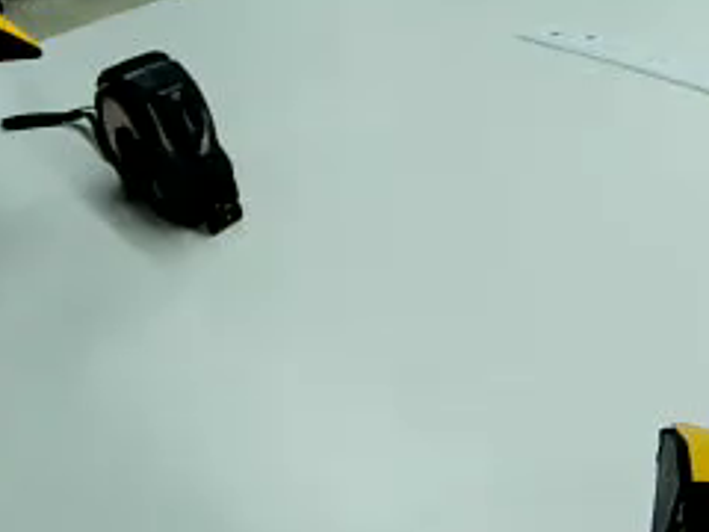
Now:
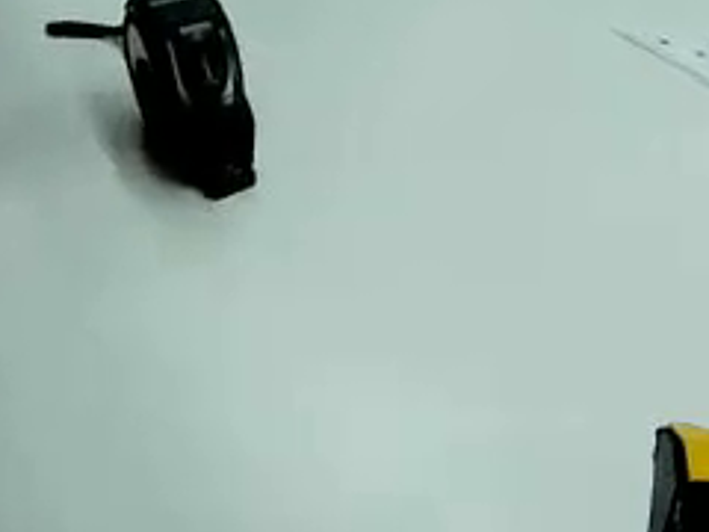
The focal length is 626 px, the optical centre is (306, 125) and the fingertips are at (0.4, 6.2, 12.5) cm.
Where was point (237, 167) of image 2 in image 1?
[225, 204]
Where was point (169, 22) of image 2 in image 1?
[146, 88]
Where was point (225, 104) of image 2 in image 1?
[202, 154]
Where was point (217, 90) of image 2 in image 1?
[196, 140]
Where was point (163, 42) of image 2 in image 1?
[144, 106]
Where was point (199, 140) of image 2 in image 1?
[187, 187]
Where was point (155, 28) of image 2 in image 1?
[133, 96]
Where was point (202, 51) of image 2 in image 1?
[182, 107]
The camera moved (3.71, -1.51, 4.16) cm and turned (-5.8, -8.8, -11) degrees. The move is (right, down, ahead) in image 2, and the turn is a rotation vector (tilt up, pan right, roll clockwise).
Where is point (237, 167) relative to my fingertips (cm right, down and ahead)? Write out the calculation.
In image 1: (225, 204)
Lens distortion: small
Corrected for the turn = (225, 204) rotated by (5.8, 8.8, 11) degrees = (314, 133)
Parallax in x = 314 - 237 = 77 px
Pixels from centre = 314 - 306 = 8 px
Depth = (focal length · move right - pixels from centre · move ahead) / parallax = (626 · 3.71 - 8 · 4.16) / 77 = (2322.46 - 33.28) / 77 = 2289.18 / 77 = 29.7 cm
Right of the camera = (x - centre x) · depth / focal length = (237 - 306) · 29.7 / 626 = -3.3 cm
Down from the camera = (y - centre y) · depth / focal length = (167 - 125) · 29.7 / 626 = 2.0 cm
Offset = (right, down, depth) - fingertips = (-3.3, 2.0, 29.7) - (0.4, 6.2, 12.5) = (-3.7, -4.2, 17.2) cm
Is that point where the fingertips would close? no
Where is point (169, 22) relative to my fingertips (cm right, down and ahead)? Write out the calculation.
In image 1: (146, 88)
Lens distortion: small
Corrected for the turn = (146, 88) rotated by (5.8, 8.8, 11) degrees = (259, 5)
Parallax in x = 259 - 169 = 90 px
Pixels from centre = 259 - 306 = -47 px
Depth = (focal length · move right - pixels from centre · move ahead) / parallax = (626 · 3.71 - (-47) · 4.16) / 90 = (2322.46 - (-195.52)) / 90 = 2517.98 / 90 = 28.0 cm
Right of the camera ≈ -6.3 cm
Down from the camera ≈ -4.7 cm
Offset = (right, down, depth) - fingertips = (-6.3, -4.7, 28.0) - (0.4, 6.2, 12.5) = (-6.7, -10.9, 15.5) cm
Is that point where the fingertips would close? no
